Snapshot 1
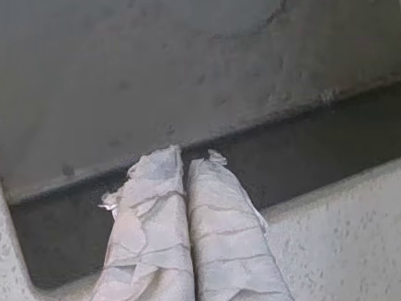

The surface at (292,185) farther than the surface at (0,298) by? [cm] The surface at (292,185) is farther by 11.6 centimetres.
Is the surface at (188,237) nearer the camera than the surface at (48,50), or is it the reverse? The surface at (188,237) sits closer.
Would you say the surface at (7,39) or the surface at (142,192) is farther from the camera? The surface at (7,39).
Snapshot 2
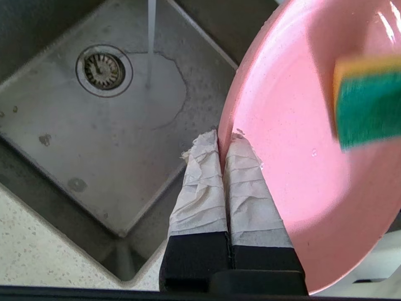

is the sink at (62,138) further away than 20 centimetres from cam Yes.
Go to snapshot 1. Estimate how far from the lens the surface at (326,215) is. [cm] It's 37.9 centimetres away.
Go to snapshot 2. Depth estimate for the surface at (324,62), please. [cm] It's roughly 17.3 centimetres from the lens.
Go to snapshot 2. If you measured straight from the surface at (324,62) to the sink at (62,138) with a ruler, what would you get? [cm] Roughly 51.3 centimetres in a straight line.
